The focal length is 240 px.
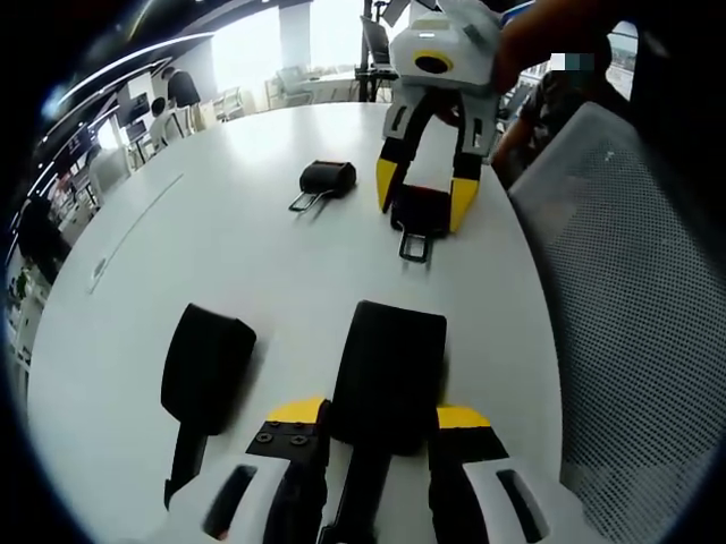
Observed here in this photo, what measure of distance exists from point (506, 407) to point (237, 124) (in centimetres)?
84.8

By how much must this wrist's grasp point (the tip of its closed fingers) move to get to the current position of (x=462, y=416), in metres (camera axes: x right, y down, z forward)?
(0.034, -0.004, -0.028)

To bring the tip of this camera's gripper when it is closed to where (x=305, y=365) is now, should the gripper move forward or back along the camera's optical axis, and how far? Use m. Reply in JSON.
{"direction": "forward", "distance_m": 0.019}

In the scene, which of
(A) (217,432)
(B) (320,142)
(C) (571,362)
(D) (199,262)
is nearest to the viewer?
(A) (217,432)

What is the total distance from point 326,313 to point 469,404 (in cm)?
10.7

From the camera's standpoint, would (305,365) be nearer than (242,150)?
Yes

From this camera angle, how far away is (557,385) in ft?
0.406

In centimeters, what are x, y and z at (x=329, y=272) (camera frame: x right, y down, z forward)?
(-3.3, -1.3, 17.5)

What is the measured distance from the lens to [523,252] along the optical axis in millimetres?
195

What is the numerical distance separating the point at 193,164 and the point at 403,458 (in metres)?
0.567

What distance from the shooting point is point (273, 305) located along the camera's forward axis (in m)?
0.158

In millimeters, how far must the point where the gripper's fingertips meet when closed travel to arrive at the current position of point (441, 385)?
39

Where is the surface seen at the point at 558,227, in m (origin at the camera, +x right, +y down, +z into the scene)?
(0.190, -0.064, 0.188)

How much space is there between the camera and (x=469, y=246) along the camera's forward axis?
0.195 m

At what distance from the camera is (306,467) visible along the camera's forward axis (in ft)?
0.182

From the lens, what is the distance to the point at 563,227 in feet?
0.595

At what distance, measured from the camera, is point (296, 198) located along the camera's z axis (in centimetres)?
22.3

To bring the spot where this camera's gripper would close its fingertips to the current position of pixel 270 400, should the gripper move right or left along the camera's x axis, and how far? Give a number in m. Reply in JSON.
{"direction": "left", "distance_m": 0.065}

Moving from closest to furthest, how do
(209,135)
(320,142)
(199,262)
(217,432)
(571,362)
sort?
1. (217,432)
2. (571,362)
3. (199,262)
4. (320,142)
5. (209,135)

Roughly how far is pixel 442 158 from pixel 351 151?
133 millimetres

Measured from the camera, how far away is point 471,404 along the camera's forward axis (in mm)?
122

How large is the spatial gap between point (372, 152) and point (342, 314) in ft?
0.842

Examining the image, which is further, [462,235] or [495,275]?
[462,235]

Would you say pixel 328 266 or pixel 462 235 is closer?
pixel 328 266

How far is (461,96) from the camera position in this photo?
0.473ft

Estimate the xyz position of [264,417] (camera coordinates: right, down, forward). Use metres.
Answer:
(-0.063, 0.074, 0.115)

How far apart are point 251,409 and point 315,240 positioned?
0.139 meters
